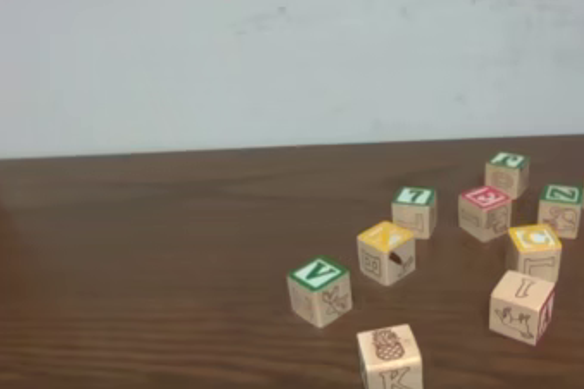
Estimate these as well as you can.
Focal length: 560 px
### What's the camera's distance to the plain block at (388,362)? Measure in centimeters.
It's about 29.2 centimeters away.

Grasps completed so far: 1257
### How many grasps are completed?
1257 grasps

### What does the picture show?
Wooden alphabet blocks are scattered on a dark brown wooden surface in front of a pale wall.

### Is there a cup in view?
No, there isn't.

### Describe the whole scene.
Several wooden toy blocks with letters and pictures sit on a dark wood-grain surface, mostly toward the right. Some have green, yellow or red painted faces, while others show plain wood with printed designs. A pale, blank wall fills the background, and the left side of the surface is empty.

